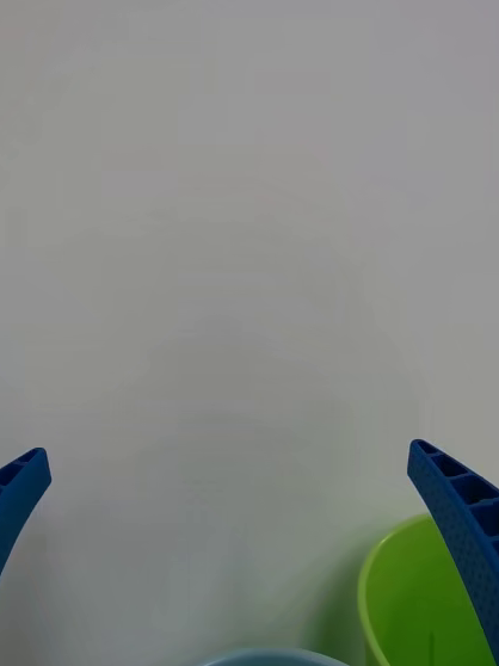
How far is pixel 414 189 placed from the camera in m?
0.296

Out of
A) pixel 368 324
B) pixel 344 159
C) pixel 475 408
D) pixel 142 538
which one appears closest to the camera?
pixel 142 538

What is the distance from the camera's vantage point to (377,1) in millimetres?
257

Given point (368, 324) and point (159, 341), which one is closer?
point (159, 341)

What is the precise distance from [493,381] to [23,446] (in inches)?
13.78

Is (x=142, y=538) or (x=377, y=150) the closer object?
(x=142, y=538)

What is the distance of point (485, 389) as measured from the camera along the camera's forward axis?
0.380 meters

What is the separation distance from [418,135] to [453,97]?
0.042 metres

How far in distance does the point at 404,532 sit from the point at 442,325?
0.483 ft

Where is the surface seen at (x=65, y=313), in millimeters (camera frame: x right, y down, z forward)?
(-75, -8, 188)

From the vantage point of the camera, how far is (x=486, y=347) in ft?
1.226

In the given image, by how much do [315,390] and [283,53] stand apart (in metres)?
0.181

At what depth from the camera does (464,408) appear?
0.368 metres

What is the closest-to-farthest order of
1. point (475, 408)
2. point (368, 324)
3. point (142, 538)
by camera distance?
point (142, 538)
point (368, 324)
point (475, 408)

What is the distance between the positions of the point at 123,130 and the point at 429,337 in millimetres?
243

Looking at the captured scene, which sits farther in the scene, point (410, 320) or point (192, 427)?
point (410, 320)

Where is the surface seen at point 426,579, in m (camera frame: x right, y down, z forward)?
(0.124, 0.172, 0.332)

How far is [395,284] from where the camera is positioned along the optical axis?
30.2 cm

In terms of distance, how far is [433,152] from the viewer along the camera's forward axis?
0.985 feet

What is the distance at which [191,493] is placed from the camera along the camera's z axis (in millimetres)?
239

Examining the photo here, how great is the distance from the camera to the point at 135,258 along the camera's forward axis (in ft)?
0.661

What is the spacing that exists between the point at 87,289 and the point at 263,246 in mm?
91

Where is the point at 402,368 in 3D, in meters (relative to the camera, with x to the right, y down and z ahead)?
(0.104, 0.024, 0.322)
